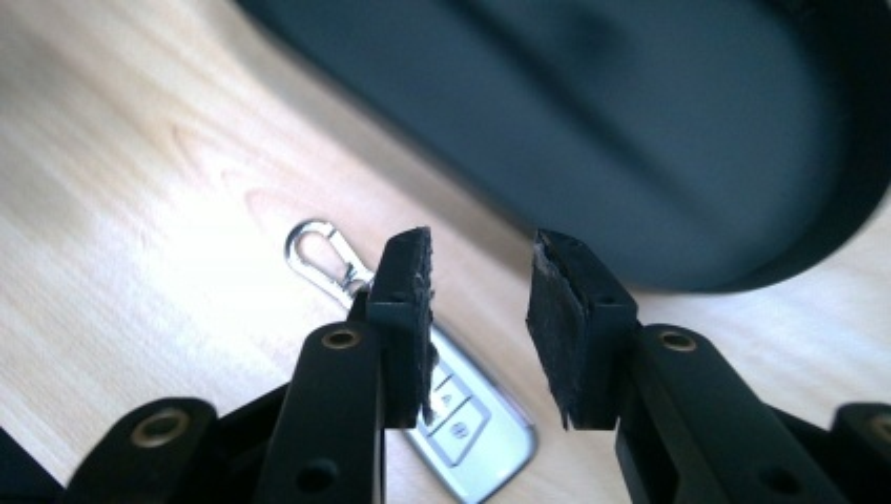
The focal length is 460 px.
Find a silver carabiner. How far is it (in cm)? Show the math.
Position in the image: (341, 288)
Edges: (309, 280), (346, 242)
Apparent size = sqrt((346 - 309)^2 + (280 - 242)^2) = 53 px
Actual size ≈ 2.2 cm
Distance from the camera = focal length * actual size / apparent size = 460 * 2.2 / 53 = 19.1 cm
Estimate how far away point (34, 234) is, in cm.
19.6
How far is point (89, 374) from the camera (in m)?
0.189
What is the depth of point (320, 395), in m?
0.060
